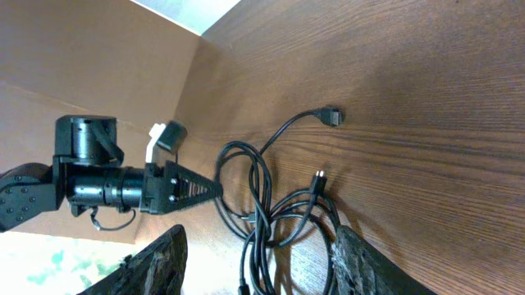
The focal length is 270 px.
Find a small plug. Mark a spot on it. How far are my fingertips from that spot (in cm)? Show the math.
Where the fingertips would meet: at (259, 244), depth ≈ 9.5 cm
Small plug: at (317, 183), depth ≈ 29.5 cm
Forward = object depth - fingertip depth = 29.5 - 9.5 = 20.0 cm
Right of the fingertips ≈ 6.4 cm
Down from the fingertips ≈ 0.7 cm
Total distance = √(forward² + right² + down²) = √(20.0² + 6.4² + 0.7²) = 21.0 cm
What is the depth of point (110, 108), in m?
0.899
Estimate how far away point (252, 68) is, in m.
0.545
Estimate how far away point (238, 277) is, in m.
0.376
